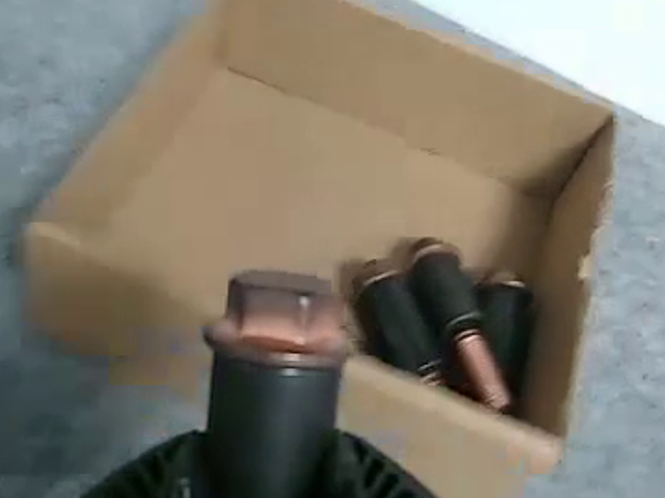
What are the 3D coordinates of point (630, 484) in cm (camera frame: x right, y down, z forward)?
(9.7, 7.6, 27.0)

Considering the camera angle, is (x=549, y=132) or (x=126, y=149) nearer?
(x=126, y=149)

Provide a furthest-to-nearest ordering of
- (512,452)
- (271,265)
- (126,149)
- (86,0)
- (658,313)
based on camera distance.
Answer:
(86,0)
(658,313)
(271,265)
(126,149)
(512,452)

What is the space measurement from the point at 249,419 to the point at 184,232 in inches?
7.24

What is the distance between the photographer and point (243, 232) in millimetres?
295

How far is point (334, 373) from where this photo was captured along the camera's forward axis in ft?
0.380

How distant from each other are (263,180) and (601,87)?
0.588 ft

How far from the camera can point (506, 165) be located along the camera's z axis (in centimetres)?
33.7

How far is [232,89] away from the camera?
33.8cm

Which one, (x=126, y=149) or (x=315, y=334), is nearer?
(x=315, y=334)

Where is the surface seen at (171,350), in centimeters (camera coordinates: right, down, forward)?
(-4.5, 2.9, 23.1)

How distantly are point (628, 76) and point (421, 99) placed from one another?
0.119 m

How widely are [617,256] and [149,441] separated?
0.199m

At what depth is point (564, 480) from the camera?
26.5cm

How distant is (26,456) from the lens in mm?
228

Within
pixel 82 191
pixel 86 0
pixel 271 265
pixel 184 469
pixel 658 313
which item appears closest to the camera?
pixel 184 469

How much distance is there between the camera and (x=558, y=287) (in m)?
0.279

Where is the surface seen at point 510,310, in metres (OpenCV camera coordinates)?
(0.059, 0.020, 0.280)

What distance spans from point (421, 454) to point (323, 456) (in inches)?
4.56

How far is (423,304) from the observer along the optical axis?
0.892 feet

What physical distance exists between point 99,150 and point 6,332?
0.063 metres

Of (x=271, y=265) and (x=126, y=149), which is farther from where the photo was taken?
(x=271, y=265)

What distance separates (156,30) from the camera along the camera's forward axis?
353 mm
